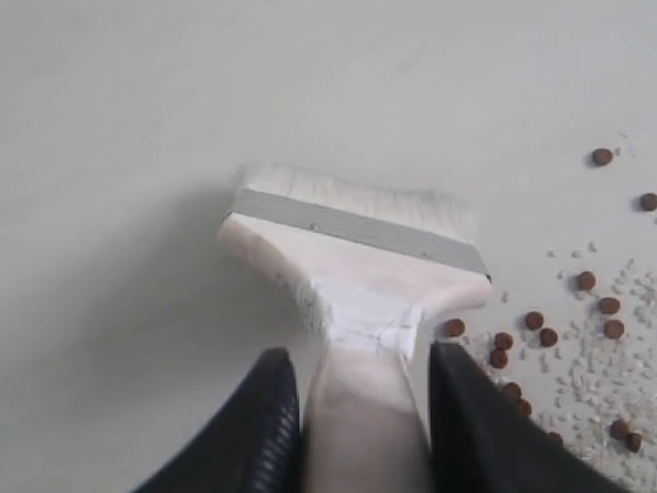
[request] Please verify whether the lens is less than 0.12 meters from the spot at pixel (80, 340).
[reply] no
[request] Please verify whether the lens is less than 0.2 meters from the spot at pixel (234, 57).
[reply] no
[request] Please verify whether the lens is less than 0.1 meters from the spot at pixel (167, 171).
[reply] no
[request] Please verify whether the lens is less than 0.6 meters from the spot at pixel (628, 228).
[reply] yes
[request] Please verify whether the lens is less than 0.2 meters from the spot at pixel (131, 264).
[reply] no
[request] Please verify whether the lens is less than 0.5 meters from the spot at pixel (436, 110).
[reply] yes
[request] Find the depth of the spot at pixel (485, 331). A rough figure will do. Tell me briefly.
[reply] 0.27 meters, roughly.
